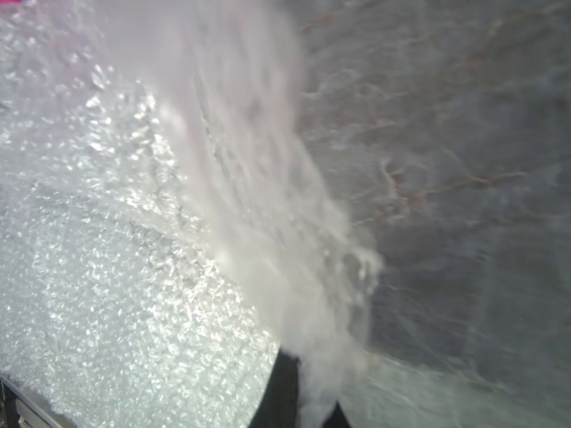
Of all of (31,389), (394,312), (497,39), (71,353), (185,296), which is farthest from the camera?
(31,389)

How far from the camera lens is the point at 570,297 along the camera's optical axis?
0.072m

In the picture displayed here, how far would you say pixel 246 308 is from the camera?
0.124 m

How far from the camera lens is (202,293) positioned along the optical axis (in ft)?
0.431

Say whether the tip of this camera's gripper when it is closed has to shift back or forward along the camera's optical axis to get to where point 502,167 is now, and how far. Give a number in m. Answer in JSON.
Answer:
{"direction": "back", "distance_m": 0.023}

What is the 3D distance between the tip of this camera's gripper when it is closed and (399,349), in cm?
4.3

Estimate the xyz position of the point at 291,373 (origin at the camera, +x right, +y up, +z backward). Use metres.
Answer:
(0.002, -0.048, -0.079)

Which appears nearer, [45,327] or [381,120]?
[381,120]

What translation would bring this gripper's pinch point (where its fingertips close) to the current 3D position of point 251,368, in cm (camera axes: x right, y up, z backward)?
(-2.3, -2.8, -3.4)

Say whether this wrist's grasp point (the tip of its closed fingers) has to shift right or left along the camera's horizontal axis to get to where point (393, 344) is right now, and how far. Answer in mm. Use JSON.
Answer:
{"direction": "right", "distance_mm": 40}

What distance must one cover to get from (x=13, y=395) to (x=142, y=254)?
1.091ft

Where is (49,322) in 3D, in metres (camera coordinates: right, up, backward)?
(-0.203, -0.087, -0.219)

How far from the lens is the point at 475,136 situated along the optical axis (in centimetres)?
7.5

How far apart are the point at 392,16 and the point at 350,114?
0.103ft

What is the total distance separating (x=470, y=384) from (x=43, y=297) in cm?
30.4

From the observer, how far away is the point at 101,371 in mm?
193

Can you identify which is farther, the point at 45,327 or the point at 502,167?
the point at 45,327

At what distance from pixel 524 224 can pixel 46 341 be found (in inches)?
13.67

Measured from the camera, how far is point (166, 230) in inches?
5.10

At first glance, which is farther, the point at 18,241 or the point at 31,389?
the point at 31,389

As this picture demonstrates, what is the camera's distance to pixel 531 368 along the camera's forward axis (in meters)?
0.080

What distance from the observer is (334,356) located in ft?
0.360

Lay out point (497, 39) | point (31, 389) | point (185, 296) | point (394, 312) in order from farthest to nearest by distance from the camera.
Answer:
point (31, 389) > point (185, 296) > point (394, 312) > point (497, 39)

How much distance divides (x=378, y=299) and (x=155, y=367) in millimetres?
150

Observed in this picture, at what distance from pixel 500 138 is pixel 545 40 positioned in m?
0.026

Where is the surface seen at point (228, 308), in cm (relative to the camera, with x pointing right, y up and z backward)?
(-2.9, -4.6, -12.7)

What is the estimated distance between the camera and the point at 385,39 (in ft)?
0.262
